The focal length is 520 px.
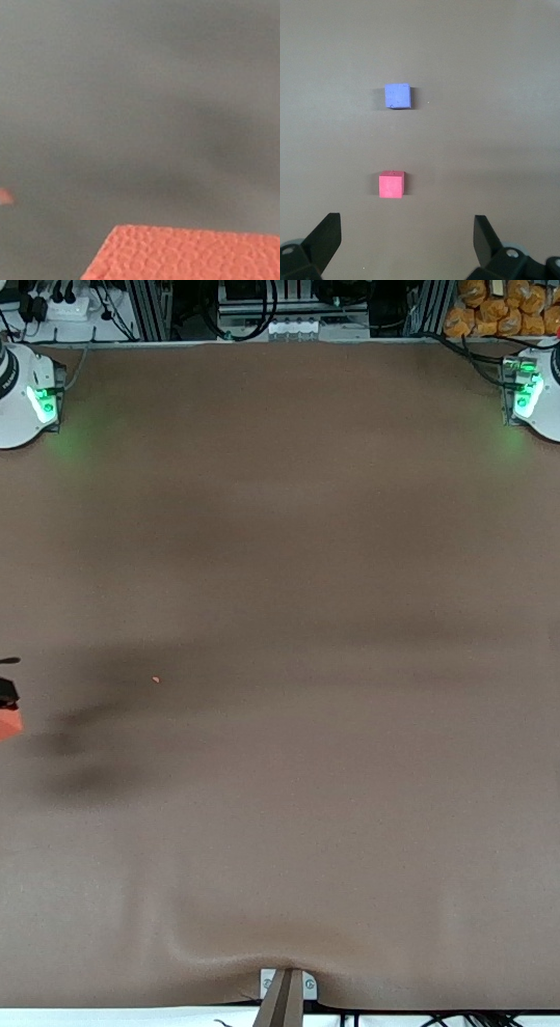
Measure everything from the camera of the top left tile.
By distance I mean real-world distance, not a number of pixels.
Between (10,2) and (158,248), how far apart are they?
9.49 inches

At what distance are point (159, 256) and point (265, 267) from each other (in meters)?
0.03

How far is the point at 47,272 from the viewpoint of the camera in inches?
14.78

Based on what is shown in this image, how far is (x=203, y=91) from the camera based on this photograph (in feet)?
0.98

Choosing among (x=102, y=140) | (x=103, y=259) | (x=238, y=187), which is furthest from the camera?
(x=102, y=140)

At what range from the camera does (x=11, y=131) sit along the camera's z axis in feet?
1.19

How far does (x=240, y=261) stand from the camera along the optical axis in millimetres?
137

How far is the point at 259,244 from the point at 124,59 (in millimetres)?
192

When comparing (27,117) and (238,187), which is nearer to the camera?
(238,187)

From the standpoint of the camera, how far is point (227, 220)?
30.9cm

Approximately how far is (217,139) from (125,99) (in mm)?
62

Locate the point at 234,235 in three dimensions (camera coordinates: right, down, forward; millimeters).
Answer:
(28, 28, 150)

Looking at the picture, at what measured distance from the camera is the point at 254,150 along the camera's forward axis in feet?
0.96

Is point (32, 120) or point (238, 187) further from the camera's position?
point (32, 120)

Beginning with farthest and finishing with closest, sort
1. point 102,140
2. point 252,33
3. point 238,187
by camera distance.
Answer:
1. point 102,140
2. point 238,187
3. point 252,33

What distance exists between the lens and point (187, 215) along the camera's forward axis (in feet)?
1.05

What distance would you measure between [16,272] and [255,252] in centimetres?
28.1

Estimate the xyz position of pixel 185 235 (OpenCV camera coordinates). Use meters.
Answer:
(0.014, 0.028, 0.151)

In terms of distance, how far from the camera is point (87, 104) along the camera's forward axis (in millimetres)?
333

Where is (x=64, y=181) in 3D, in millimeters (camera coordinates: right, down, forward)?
(-48, 28, 352)

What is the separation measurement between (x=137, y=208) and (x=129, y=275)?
20.0cm

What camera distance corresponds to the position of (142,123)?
319 mm

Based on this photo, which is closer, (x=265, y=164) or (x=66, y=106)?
(x=265, y=164)
